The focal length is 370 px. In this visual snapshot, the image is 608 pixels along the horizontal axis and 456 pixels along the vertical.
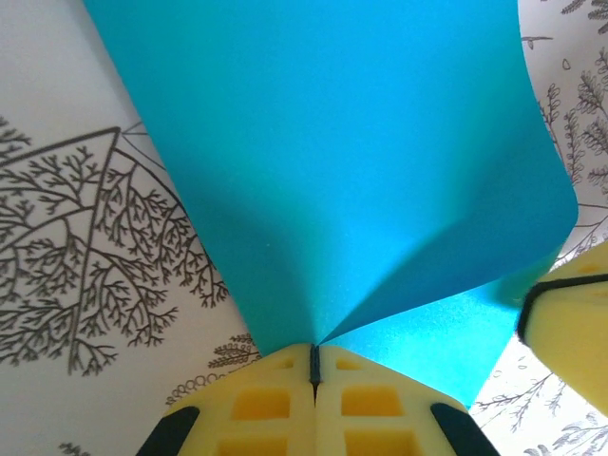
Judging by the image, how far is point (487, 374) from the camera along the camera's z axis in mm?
126

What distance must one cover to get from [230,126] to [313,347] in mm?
53

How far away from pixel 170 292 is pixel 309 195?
36 mm

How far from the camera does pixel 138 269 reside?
0.072 meters

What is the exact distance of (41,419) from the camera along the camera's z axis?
0.234 ft

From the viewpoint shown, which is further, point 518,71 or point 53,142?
point 518,71

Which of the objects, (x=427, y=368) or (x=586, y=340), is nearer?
(x=586, y=340)

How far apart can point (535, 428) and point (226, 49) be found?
18.6 centimetres

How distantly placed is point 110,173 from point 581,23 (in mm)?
133

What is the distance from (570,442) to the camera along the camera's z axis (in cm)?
17.3

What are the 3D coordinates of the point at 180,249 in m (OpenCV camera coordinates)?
(-0.026, 0.004, 0.075)

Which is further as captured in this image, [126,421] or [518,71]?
[518,71]

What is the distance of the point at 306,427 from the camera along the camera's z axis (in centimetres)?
5.8

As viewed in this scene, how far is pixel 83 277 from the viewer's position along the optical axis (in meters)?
0.068

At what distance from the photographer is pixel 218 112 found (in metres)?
0.071

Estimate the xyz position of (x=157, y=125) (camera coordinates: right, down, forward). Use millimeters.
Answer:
(-27, -19, 67)

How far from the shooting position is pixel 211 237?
0.250 ft
